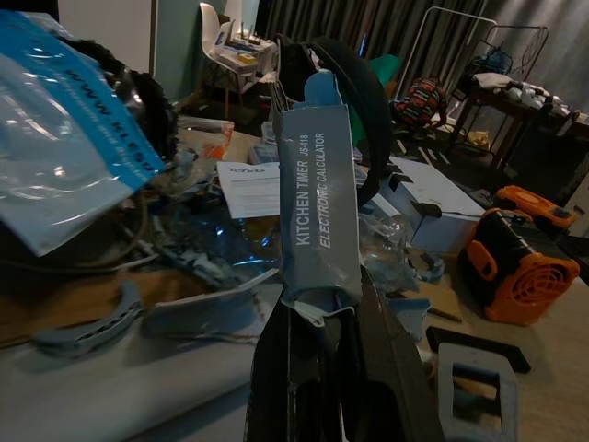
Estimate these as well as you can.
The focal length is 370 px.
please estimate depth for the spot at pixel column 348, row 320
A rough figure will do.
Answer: 0.07m.
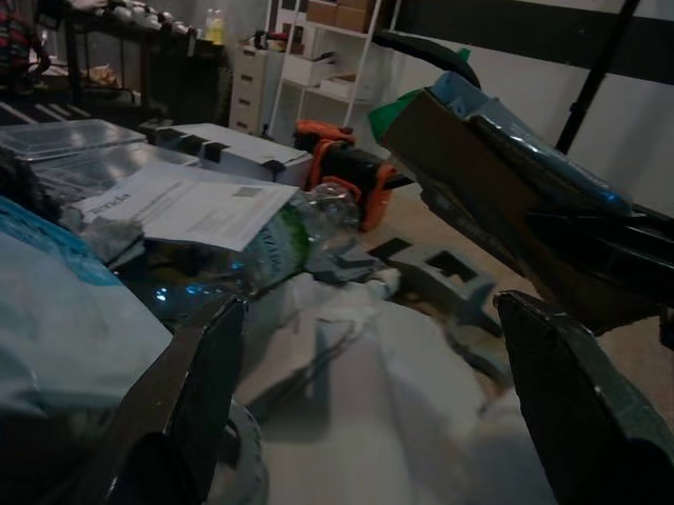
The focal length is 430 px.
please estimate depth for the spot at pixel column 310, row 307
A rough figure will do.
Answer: 0.29m.
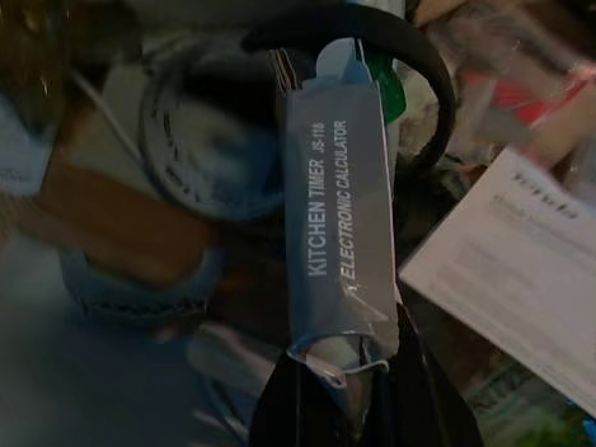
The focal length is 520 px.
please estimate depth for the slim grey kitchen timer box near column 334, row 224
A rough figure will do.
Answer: 0.08m.
